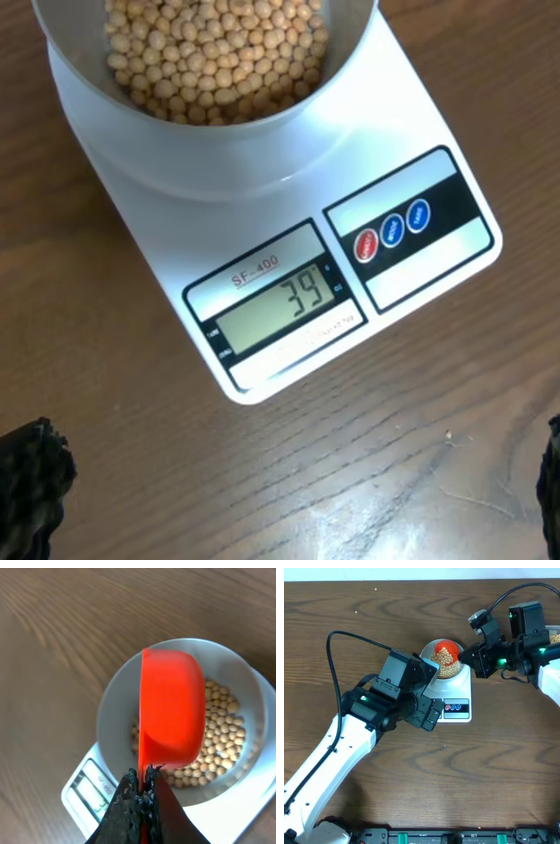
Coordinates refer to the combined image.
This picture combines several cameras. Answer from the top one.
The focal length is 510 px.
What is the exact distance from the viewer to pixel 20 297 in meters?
0.245

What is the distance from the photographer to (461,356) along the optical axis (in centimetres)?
24.8

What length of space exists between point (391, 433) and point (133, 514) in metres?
0.128

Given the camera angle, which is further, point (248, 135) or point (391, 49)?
point (391, 49)

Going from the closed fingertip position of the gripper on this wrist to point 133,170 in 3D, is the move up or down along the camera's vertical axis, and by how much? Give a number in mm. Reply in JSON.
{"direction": "up", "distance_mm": 77}

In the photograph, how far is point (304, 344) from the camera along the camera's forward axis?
231mm

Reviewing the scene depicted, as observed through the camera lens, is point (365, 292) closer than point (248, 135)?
No

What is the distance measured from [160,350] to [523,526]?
0.199 metres

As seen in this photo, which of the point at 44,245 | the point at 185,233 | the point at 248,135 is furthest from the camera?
the point at 44,245

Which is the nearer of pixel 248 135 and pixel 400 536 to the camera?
pixel 248 135

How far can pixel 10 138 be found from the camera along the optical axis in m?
0.250

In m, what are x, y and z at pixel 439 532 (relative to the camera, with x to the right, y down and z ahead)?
(0.078, 0.124, 0.241)

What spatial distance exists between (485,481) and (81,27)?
26.7 centimetres

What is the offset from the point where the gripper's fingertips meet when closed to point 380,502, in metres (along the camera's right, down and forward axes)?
(0.044, 0.074, 0.147)

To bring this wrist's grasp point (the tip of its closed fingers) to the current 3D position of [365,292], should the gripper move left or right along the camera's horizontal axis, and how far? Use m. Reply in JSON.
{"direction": "right", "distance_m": 0.035}

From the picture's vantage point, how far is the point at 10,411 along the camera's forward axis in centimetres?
24.1

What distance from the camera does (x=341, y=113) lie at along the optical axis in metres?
0.219

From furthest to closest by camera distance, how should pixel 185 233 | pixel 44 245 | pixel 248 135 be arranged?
pixel 44 245 → pixel 185 233 → pixel 248 135

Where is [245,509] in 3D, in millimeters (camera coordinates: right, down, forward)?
(-16, 109, 240)

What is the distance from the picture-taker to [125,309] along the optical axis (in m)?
0.246

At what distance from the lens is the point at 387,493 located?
0.794ft

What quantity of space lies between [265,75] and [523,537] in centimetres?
24.8

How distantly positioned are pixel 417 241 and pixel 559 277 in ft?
0.273

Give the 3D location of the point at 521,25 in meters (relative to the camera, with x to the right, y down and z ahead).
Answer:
(0.130, -0.137, 0.263)

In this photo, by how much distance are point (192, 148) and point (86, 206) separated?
81 millimetres

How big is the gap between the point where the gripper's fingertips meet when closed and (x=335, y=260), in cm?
14.4

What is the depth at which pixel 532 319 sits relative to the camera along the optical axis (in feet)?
0.822
